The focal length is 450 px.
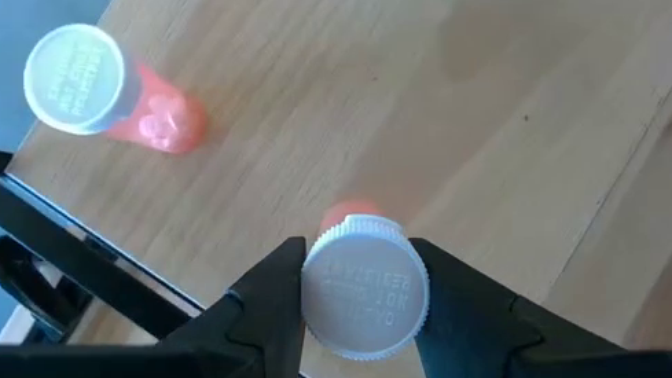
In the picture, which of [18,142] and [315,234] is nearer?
[315,234]

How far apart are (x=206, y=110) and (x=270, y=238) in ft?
0.173

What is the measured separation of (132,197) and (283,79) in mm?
71

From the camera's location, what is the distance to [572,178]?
0.506 feet

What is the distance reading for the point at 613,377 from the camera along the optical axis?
0.141 feet

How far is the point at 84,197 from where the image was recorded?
6.48 inches

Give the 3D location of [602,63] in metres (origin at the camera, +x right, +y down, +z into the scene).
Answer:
(0.093, -0.044, 0.156)

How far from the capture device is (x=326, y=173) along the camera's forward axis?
6.24 inches

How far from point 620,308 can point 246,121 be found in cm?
27.1

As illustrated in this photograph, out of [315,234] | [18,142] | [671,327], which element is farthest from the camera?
[18,142]

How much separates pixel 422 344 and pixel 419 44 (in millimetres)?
108

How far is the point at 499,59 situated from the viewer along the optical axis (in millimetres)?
158

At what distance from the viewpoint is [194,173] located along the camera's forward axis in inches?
6.41

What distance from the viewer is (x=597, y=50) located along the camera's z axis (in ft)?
0.513

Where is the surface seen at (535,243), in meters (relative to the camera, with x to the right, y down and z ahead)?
(0.068, 0.019, 0.153)

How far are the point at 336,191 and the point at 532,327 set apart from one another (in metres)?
0.098

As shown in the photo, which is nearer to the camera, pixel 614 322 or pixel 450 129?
pixel 450 129

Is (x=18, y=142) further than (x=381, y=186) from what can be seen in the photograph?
Yes

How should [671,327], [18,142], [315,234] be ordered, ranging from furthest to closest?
[18,142]
[671,327]
[315,234]

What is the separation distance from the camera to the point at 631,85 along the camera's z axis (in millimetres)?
155

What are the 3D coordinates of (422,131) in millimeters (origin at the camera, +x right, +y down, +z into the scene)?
(30, -20, 158)

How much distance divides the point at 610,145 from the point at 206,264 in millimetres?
148

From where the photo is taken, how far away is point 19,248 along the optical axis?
0.989 ft
